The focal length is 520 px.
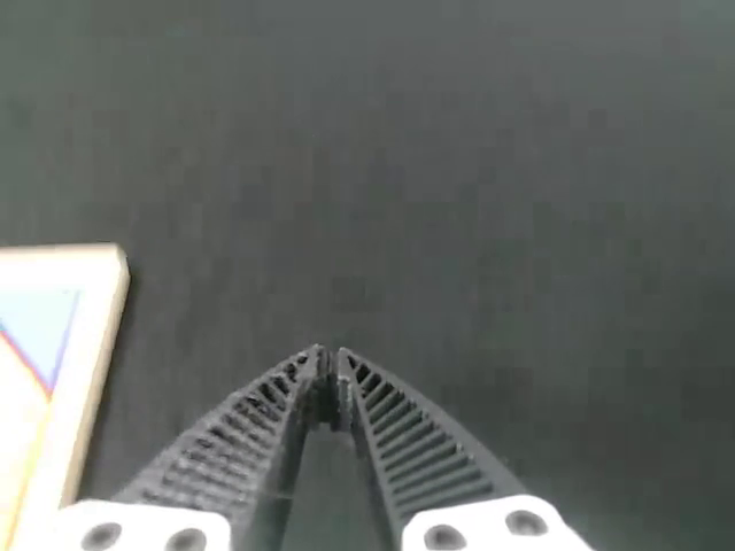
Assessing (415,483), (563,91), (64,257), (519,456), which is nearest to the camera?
(415,483)

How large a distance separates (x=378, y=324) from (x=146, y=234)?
9.9 cm

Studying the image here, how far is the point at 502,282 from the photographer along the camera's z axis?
0.632 ft

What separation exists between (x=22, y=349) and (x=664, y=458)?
8.49 inches

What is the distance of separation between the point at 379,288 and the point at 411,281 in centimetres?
1.2

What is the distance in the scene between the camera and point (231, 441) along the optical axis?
3.68 inches

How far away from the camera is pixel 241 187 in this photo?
0.217m

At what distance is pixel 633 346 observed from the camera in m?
0.180

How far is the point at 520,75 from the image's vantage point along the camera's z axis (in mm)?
243

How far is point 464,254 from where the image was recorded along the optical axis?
7.83 inches

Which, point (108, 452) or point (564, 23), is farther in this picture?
point (564, 23)

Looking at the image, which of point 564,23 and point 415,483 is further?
point 564,23

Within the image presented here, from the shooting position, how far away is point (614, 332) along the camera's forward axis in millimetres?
183

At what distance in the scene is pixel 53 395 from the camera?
17.4 cm

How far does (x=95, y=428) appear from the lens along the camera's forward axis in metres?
0.172

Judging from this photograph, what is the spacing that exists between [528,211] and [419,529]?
15.6 cm

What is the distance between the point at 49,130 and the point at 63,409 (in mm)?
133

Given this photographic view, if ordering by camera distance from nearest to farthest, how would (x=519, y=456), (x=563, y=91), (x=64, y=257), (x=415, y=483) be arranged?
(x=415, y=483)
(x=519, y=456)
(x=64, y=257)
(x=563, y=91)

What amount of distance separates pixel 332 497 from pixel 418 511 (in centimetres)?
8.8

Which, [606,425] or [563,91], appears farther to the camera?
[563,91]

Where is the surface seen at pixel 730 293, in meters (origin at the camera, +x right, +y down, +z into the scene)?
(0.133, 0.009, 0.188)

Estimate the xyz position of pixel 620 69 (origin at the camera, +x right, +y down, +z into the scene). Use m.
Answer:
(0.121, -0.092, 0.243)

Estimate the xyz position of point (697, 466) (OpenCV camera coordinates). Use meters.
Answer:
(0.104, 0.062, 0.162)
